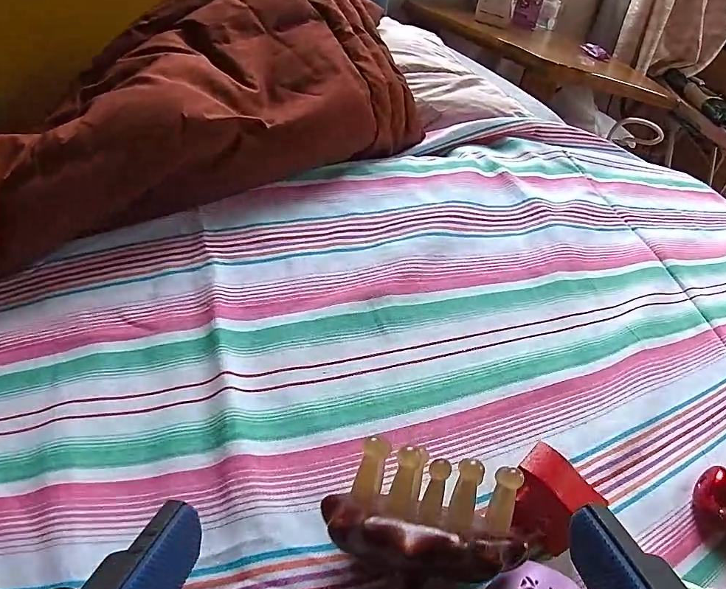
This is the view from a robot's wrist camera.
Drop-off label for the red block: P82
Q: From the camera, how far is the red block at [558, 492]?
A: 13.5 cm
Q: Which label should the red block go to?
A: P82
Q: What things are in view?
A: Bed, striped sheet, brown bedding, pillow, massager-like object, red block, wooden table
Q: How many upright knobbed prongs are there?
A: Five
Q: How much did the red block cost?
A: I can't tell its price from the photo.
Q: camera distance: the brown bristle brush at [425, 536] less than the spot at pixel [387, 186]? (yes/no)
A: yes
